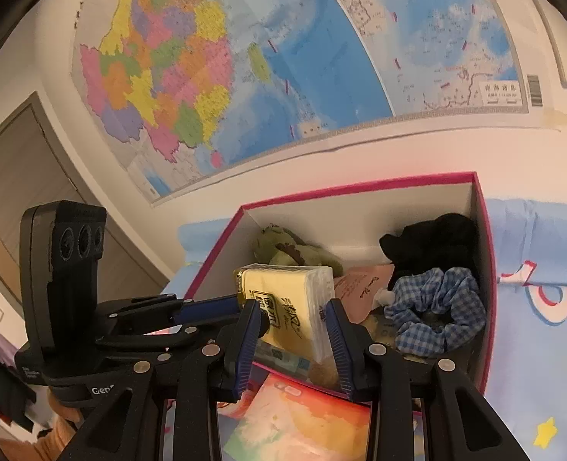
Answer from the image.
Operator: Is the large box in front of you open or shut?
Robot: Open
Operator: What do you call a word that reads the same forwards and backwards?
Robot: A palindrome
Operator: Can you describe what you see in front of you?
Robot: My black gripper is at a pale yellow and white pack, by an open white box with a dark pink rim. The box holds soft items, including a blue checked cloth piece, something black and something olive green. Behind it is a pale wall with a big colourful map, and light blue patterned fabric lies beside the box.
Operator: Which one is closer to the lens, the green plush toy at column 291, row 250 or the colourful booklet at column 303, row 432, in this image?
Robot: I'd say the colourful booklet.
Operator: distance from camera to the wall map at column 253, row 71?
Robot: Roughly 0.21 m.
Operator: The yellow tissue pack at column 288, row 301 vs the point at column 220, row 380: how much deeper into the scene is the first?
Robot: 0.06 m behind.
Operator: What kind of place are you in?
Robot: You are in a room with a large colourful map on a pale wall.
